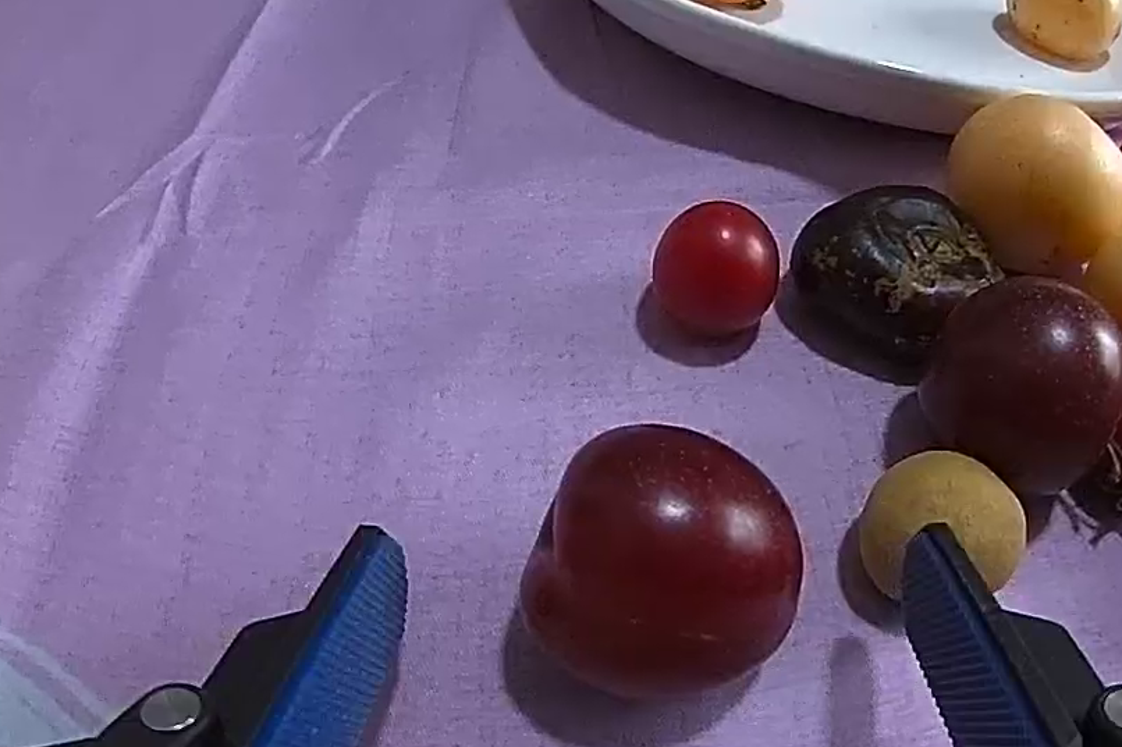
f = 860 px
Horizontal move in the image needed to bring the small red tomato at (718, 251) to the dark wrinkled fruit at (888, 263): right.
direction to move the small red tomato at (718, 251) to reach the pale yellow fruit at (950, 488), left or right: right
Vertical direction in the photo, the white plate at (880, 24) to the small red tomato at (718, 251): down.
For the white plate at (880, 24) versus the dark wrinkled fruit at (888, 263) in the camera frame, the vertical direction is up.
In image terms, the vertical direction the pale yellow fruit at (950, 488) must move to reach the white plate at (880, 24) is up.
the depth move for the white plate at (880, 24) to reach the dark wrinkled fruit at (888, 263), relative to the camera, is closer
